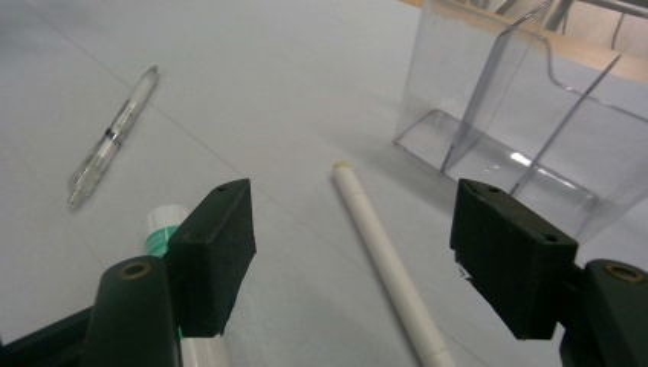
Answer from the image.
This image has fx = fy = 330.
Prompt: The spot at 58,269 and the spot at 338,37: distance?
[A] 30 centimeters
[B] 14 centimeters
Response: [A] 30 centimeters

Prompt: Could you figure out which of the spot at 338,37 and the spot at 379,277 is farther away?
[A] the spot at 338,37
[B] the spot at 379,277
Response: [A] the spot at 338,37

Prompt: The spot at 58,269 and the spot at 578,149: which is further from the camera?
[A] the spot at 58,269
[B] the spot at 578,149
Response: [A] the spot at 58,269

